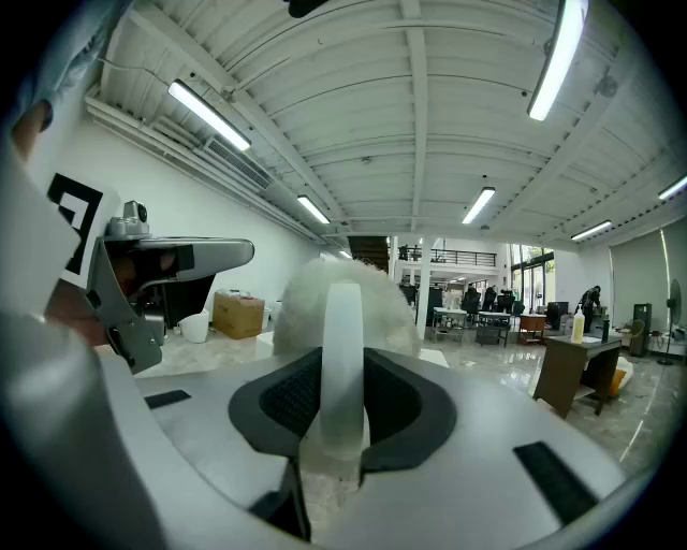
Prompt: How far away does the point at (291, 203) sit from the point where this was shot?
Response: Close to 375.2 centimetres.

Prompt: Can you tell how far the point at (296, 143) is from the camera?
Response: Depth: 190.4 centimetres.

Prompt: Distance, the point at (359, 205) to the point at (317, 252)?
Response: About 287.7 centimetres apart.

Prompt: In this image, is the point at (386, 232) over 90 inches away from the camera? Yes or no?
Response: Yes.

